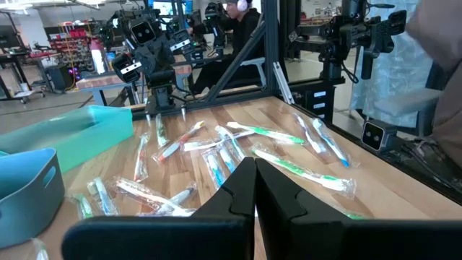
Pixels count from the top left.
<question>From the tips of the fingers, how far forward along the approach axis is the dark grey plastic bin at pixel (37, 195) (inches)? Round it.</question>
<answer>7 inches</answer>
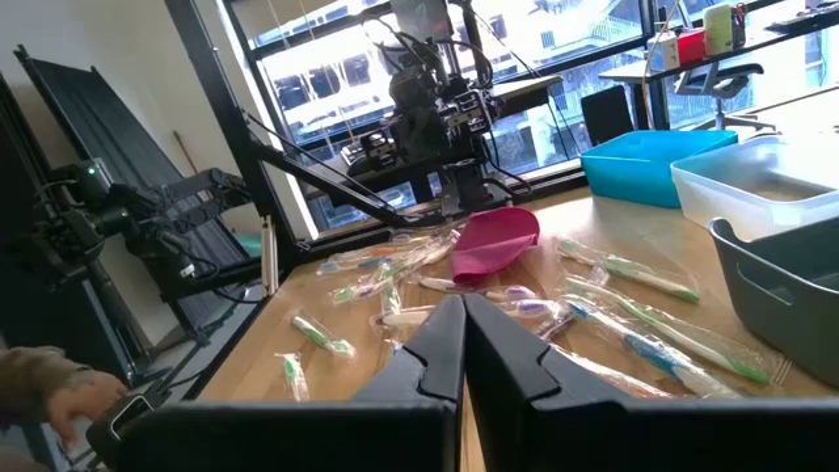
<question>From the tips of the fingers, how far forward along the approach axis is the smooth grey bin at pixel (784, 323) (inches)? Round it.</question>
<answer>5 inches</answer>
